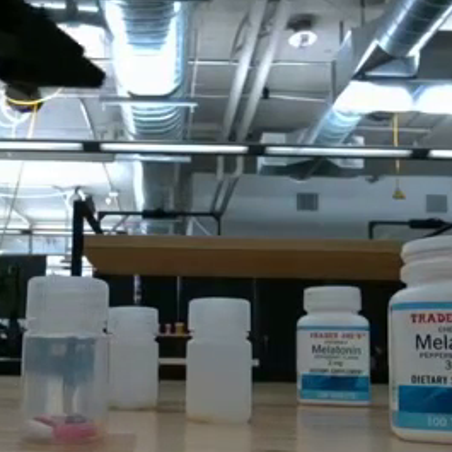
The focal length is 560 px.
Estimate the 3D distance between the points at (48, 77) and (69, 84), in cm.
1.7
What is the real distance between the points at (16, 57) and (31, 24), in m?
0.021
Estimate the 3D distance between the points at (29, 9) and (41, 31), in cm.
1.4
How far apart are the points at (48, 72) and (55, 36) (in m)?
0.064
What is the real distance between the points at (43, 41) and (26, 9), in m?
0.020
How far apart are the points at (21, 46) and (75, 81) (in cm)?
6.1
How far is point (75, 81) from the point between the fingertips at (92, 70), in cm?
3.0
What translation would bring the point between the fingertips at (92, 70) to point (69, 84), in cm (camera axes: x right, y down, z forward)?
-2.0, -0.1, 2.7
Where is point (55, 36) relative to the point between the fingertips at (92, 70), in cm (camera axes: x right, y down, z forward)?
-1.9, -0.8, -3.0
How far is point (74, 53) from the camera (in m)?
0.337
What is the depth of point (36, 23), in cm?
33.2
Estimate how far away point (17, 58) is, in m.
0.341
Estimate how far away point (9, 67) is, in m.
0.408
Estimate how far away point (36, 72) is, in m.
0.399
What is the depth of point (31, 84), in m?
0.403
